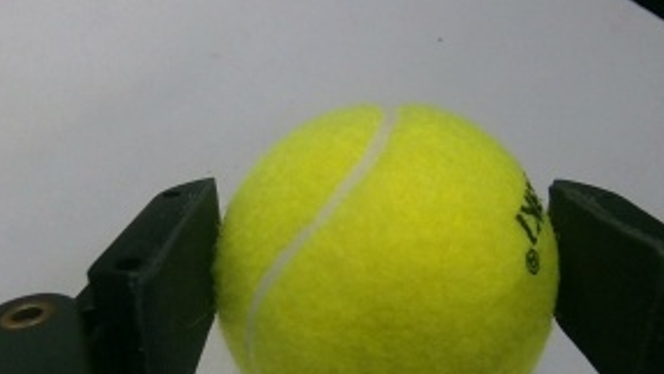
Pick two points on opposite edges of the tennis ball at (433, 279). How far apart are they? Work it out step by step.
Real span ≈ 6.6 cm
Edge pixels: (217, 279), (556, 279)
Span in the image = 556 − 217 = 339 px
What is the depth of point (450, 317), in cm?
8.3
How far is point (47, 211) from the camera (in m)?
0.167
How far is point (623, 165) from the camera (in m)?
0.223
